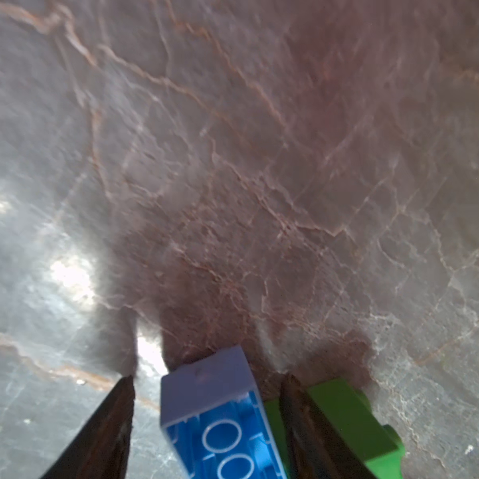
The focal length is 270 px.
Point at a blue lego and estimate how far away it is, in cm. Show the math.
Pixel: (214, 423)
Opposite edges: (169, 440), (264, 410)
Size in pixels = sqrt((264 - 169)^2 + (440 - 410)^2) = 100 px
Physical size ≈ 3.1 cm
Distance = focal length * physical size / size in pixels = 270 * 3.1 / 100 = 8.4 cm
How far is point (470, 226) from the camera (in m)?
0.108
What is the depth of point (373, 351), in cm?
11.8
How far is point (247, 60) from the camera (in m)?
0.080
